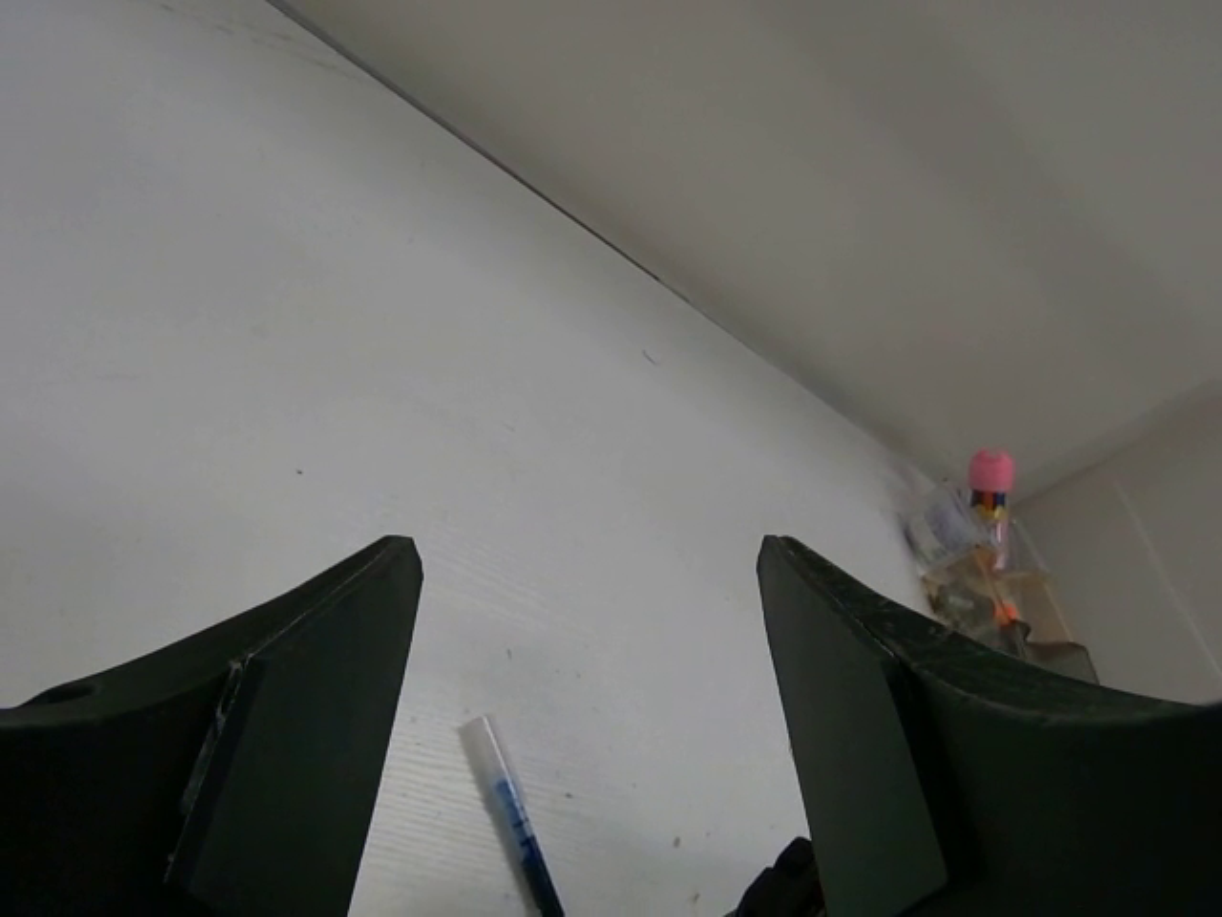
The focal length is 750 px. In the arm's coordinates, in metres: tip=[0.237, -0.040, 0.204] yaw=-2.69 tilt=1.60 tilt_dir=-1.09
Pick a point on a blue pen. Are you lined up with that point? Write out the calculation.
Blue pen: at (485, 753)
Going straight down, the gripper lands at: (254, 801)
Offset right in the picture ≈ 0.092 m
Offset up in the picture ≈ 0.040 m
Picture right, in the arm's axes = (cos(yaw), sin(yaw)) = (cos(-2.69), sin(-2.69)) = (-0.900, -0.436)
Picture up, in the arm's axes = (-sin(yaw), cos(yaw)) = (0.436, -0.900)
Move = offset right × picture right + offset up × picture up = 0.092 × (-0.900, -0.436) + 0.040 × (0.436, -0.900) = (-0.065, -0.076) m
New position = tip + move = (0.237, -0.040) + (-0.065, -0.076) = (0.172, -0.116) m
Distance to move = √((-0.065)² + (-0.076)²) = 0.100 m
Lined up (within 0.02 m)? 0.100 ≥ 0.02, so no
